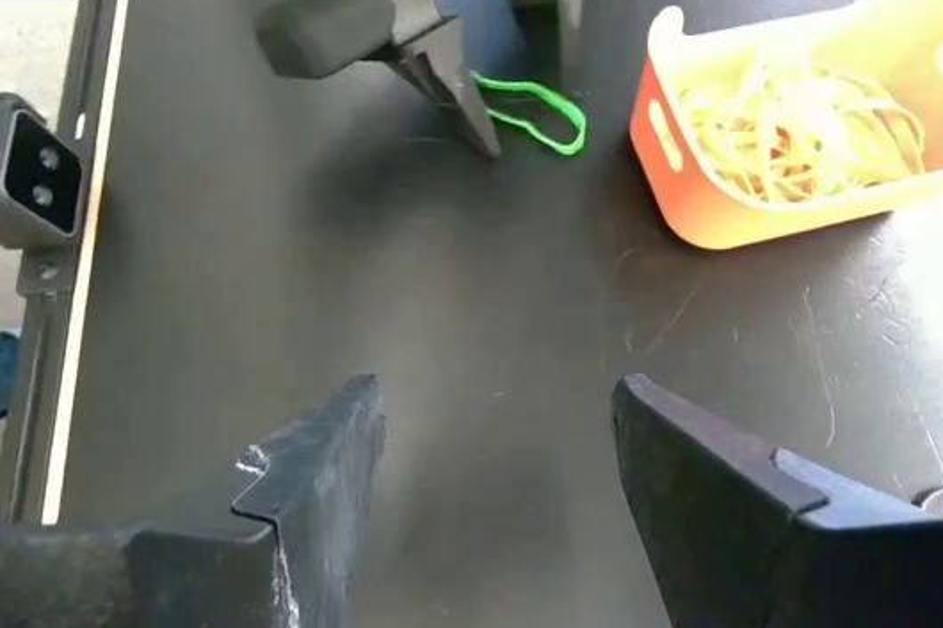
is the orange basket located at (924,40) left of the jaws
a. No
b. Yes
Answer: a
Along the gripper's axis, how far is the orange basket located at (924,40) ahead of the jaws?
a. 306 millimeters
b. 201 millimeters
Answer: b
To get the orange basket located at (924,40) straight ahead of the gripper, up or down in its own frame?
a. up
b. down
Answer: a
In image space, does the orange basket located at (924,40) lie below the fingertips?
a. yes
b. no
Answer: b
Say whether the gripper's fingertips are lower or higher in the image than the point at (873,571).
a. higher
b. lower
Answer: a
